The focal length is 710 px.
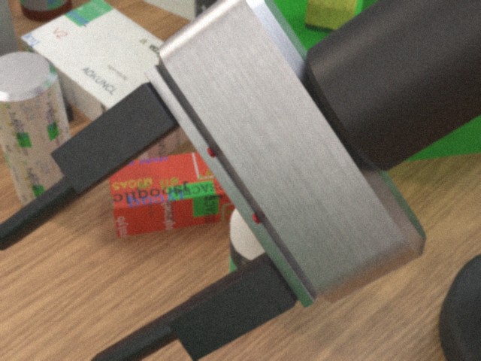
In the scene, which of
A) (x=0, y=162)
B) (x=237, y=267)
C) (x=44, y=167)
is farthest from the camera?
(x=0, y=162)

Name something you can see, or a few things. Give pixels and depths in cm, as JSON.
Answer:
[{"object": "can", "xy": [31, 122], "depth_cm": 51.0}]

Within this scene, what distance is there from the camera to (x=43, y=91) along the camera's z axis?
49.9 centimetres

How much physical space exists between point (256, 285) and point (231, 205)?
276 millimetres

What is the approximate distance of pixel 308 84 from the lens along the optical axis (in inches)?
11.09

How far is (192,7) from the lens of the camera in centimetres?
78.4

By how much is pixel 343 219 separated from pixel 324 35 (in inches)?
19.01

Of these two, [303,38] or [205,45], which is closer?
[205,45]

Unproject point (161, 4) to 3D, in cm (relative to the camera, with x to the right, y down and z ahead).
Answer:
(-8.7, -19.4, 78.5)

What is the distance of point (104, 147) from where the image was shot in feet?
1.009

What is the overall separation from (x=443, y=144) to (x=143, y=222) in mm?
274

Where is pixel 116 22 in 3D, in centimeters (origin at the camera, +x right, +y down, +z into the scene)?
(-12.3, -15.6, 70.0)

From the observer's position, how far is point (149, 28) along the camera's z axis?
2.485ft

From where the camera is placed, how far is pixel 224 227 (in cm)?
58.9

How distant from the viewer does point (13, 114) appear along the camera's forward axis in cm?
50.2

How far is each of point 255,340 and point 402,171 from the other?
21.5cm

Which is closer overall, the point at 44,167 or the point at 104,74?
the point at 44,167

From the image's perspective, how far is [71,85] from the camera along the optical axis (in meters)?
0.655
